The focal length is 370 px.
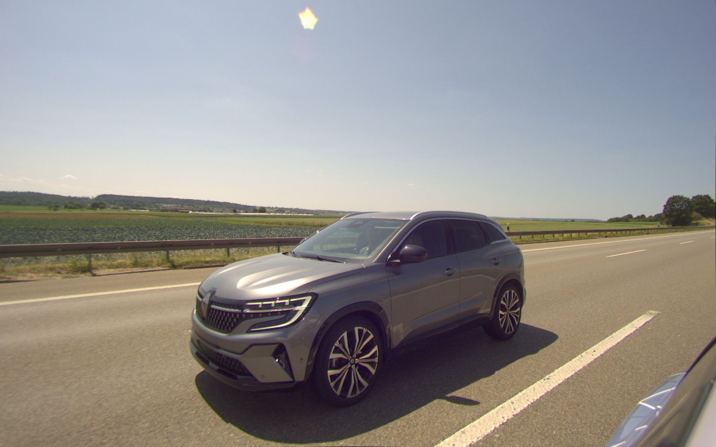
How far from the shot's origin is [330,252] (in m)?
4.83

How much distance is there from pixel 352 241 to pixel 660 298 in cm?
655

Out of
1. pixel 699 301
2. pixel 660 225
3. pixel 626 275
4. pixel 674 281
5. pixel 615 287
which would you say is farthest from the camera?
pixel 660 225

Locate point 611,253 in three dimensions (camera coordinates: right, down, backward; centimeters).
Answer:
(1184, 153, -1698)

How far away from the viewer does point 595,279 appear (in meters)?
9.51

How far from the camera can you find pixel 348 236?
16.3 feet

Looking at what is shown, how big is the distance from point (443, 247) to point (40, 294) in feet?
26.5

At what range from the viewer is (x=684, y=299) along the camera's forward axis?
7.07 meters

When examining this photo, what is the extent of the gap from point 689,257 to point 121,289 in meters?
20.5

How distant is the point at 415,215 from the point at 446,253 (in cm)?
58

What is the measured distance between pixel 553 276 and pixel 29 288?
499 inches

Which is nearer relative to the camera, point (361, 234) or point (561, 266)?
point (361, 234)

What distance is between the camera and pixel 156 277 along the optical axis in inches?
380

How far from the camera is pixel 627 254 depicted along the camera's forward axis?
16.6 m

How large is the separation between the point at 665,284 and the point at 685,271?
3230 mm

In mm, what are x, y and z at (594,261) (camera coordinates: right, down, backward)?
(9057, 1512, -13865)

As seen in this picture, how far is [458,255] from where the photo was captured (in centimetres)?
413

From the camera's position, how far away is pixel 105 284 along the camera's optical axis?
28.0 ft

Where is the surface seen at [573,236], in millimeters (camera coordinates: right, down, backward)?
(19168, 1420, -32167)

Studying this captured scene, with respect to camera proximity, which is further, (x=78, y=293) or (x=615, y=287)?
(x=615, y=287)

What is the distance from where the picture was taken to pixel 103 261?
1145 cm

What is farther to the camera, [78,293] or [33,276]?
[33,276]

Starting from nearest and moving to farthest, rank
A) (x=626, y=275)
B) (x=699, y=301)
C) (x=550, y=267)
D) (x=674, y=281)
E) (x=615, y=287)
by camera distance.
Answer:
(x=699, y=301)
(x=615, y=287)
(x=674, y=281)
(x=626, y=275)
(x=550, y=267)
